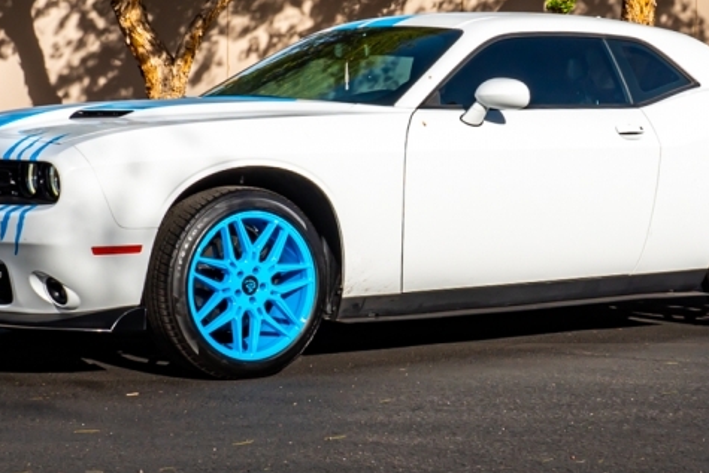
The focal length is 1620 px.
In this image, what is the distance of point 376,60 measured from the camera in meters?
7.27

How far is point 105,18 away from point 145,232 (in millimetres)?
13330

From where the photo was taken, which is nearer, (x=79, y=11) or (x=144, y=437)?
(x=144, y=437)

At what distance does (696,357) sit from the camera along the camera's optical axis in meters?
7.25

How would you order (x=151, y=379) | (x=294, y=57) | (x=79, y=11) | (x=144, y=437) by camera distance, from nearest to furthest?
(x=144, y=437), (x=151, y=379), (x=294, y=57), (x=79, y=11)

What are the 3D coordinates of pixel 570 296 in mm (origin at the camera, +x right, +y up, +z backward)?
(983, -271, -7342)

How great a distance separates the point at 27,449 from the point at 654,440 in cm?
208

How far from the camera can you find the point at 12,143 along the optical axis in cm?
619

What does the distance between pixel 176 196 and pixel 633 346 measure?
8.25 ft

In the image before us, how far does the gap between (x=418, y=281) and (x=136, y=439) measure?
70.1 inches

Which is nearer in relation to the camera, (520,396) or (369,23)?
(520,396)

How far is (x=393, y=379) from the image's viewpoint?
6.63 m

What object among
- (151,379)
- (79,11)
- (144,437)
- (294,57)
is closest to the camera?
(144,437)

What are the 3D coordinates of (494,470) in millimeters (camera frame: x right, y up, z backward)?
(433, -723, -5008)

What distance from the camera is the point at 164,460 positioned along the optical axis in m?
5.13

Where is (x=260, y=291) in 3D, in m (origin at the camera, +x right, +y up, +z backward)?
(-0.37, -0.22, -6.44)

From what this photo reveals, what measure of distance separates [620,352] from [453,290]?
96cm

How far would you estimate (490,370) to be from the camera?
6.84 meters

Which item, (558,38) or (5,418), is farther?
(558,38)

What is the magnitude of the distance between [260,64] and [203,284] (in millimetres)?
1955

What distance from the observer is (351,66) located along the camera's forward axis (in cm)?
732

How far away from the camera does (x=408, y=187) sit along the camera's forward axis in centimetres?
672

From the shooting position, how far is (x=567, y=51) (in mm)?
7503
